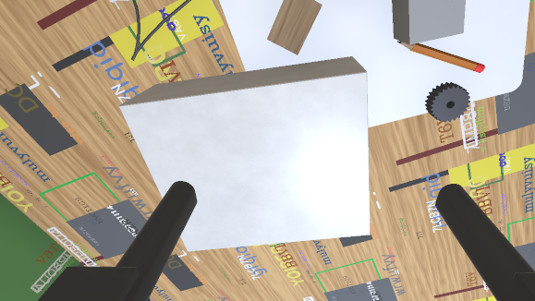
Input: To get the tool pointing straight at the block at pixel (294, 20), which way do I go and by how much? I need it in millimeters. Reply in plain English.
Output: To aim the arm at the block at pixel (294, 20), jog it 13 millimetres to the left and 60 millimetres up.
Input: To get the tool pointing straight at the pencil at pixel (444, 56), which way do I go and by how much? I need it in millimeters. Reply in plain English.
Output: To aim the arm at the pencil at pixel (444, 56), jog it 160 millimetres to the right and 20 millimetres up.
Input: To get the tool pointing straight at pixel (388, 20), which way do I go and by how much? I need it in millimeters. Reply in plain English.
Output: To aim the arm at pixel (388, 20), jog it 92 millimetres to the right and 58 millimetres up.
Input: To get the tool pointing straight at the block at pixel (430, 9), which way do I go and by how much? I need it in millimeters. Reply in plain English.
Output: To aim the arm at the block at pixel (430, 9), jog it 114 millimetres to the right and 70 millimetres up.
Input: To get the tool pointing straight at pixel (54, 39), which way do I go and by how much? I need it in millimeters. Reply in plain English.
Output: To aim the arm at pixel (54, 39), jog it 296 millimetres to the left and 37 millimetres up.
